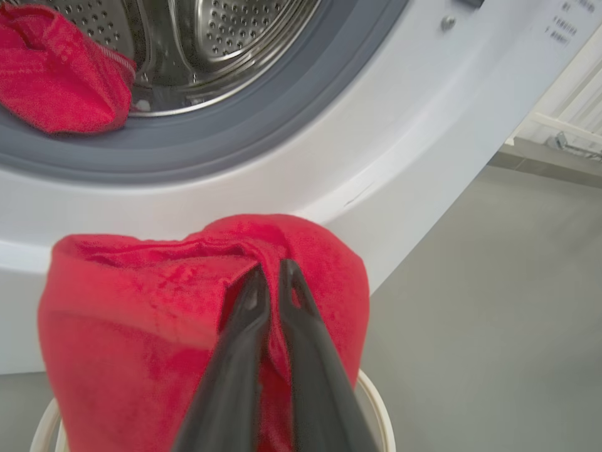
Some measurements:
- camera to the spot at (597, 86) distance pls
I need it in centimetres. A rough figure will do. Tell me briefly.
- Somewhere near 144 centimeters.
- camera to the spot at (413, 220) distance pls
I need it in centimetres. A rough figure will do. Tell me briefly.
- Somewhere near 30 centimeters.
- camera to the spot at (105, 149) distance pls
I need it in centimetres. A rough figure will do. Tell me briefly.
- Somewhere near 19 centimeters.
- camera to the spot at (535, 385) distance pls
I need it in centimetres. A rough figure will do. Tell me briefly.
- Somewhere near 62 centimeters.
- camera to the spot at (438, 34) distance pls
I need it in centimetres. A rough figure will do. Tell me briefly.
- Somewhere near 20 centimeters.
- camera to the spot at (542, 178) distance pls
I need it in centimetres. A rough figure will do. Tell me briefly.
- Somewhere near 165 centimeters.
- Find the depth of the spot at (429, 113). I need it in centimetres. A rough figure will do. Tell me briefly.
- 23 centimeters.
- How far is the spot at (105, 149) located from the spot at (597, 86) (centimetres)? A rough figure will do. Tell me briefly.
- Roughly 201 centimeters in a straight line.
